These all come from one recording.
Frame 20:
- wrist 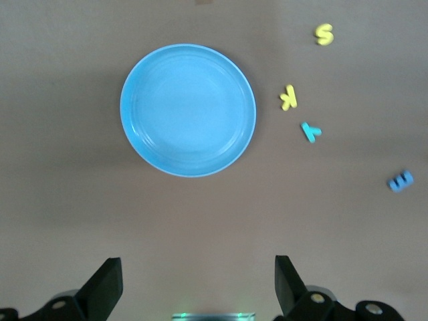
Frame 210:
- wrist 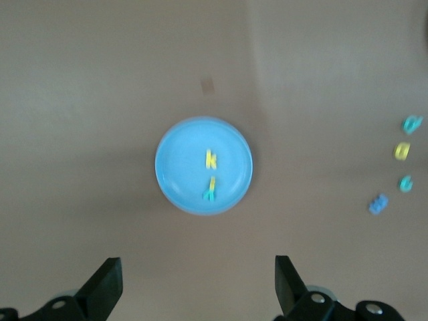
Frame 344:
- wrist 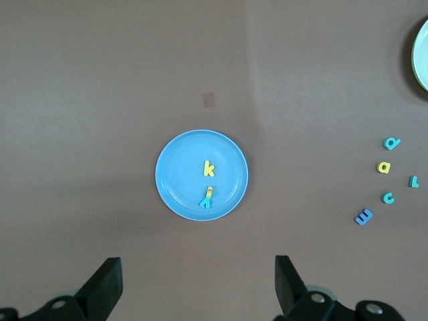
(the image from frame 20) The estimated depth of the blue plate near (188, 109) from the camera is 394 mm.
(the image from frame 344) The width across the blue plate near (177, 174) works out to 199 mm.
